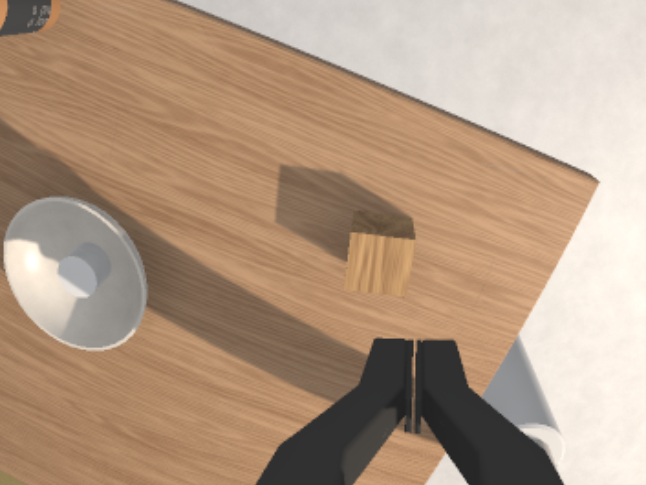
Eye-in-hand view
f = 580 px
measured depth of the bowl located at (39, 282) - 50.0 centimetres
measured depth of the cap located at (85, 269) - 46.7 centimetres
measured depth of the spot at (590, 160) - 111.4 centimetres
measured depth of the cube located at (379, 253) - 42.1 centimetres
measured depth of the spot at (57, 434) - 60.0 centimetres
